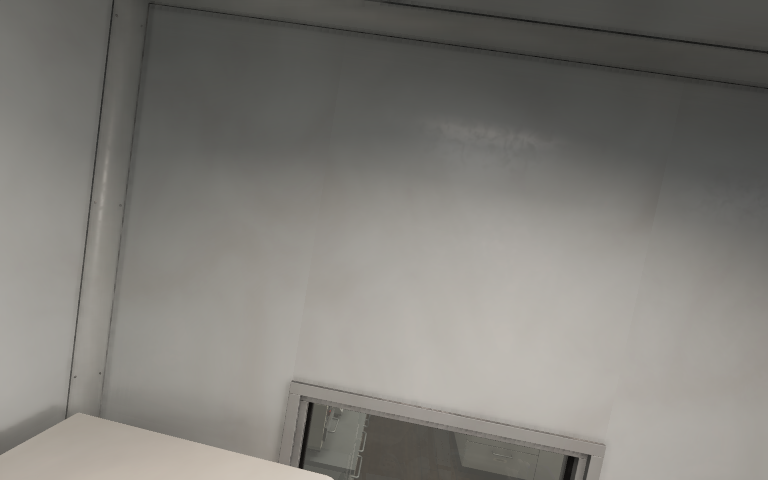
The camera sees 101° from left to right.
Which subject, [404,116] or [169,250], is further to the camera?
[169,250]

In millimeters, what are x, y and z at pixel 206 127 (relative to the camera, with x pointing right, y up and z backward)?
(-416, 263, -751)

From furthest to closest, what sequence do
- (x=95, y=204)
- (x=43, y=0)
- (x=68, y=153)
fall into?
(x=95, y=204)
(x=68, y=153)
(x=43, y=0)

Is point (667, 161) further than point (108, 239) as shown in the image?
No

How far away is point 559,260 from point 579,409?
342 mm

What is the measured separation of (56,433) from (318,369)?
51.9 cm

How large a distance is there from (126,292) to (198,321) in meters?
0.194

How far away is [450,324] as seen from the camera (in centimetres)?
73.6

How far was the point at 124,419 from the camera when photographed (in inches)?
31.59

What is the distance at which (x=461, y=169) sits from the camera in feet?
2.352

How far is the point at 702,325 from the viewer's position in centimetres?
69.9

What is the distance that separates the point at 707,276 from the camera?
2.275ft

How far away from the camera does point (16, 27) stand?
0.552m

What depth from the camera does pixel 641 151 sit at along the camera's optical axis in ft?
2.263

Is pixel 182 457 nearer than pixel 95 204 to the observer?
Yes

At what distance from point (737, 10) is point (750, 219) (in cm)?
41.4

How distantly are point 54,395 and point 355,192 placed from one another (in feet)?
2.707

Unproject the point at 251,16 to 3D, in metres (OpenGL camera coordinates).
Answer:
(-0.300, 0.507, -0.727)

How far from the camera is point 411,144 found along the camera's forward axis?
72.1cm

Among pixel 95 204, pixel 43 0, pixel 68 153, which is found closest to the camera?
pixel 43 0

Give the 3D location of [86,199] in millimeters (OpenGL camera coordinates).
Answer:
(-671, 91, -724)

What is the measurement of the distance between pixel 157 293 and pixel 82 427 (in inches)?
11.53

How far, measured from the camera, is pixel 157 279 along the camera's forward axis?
778mm
